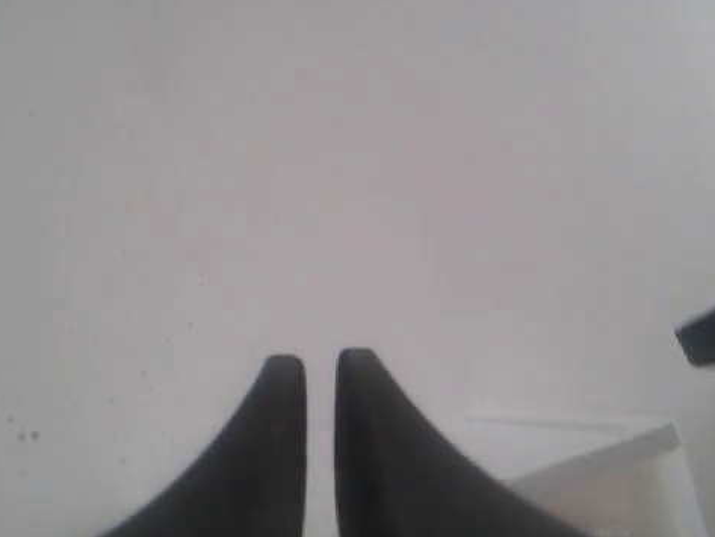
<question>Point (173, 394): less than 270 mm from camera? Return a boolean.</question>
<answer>False</answer>
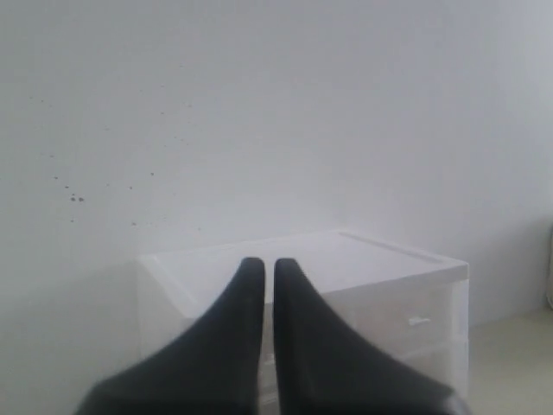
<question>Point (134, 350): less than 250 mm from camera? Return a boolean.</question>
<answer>False</answer>
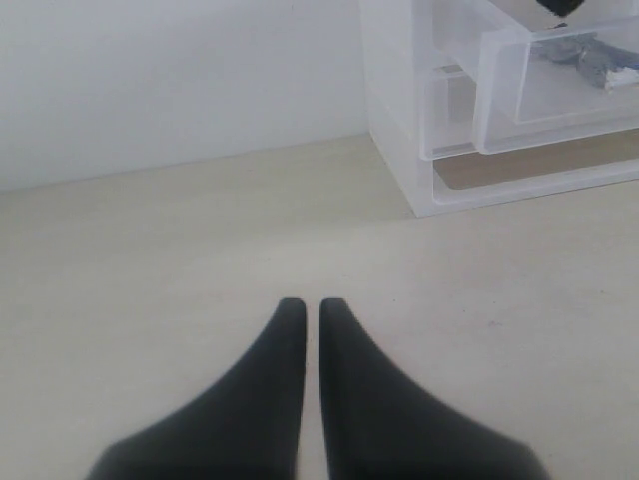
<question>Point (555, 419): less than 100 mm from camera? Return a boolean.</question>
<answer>False</answer>
